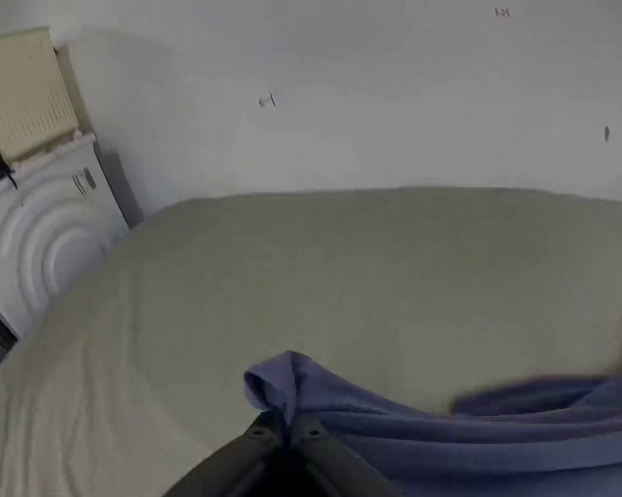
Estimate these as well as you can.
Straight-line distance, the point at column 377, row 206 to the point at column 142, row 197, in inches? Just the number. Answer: 34.3
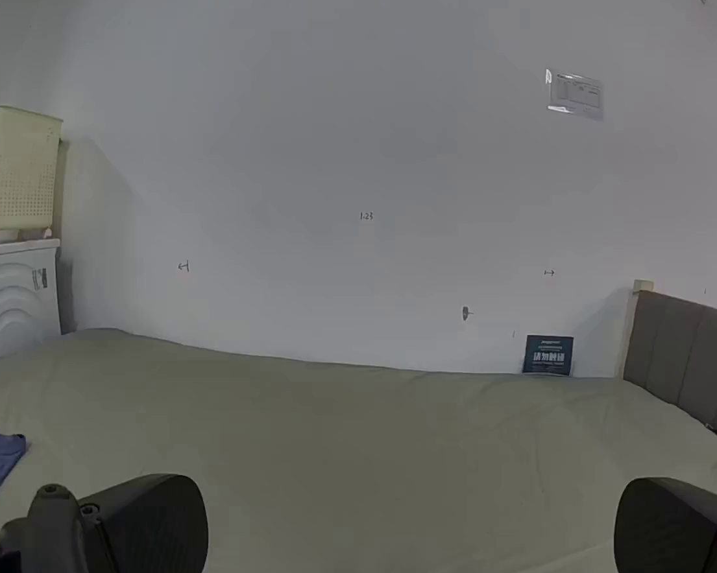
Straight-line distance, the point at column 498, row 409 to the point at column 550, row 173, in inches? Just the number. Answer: 30.4
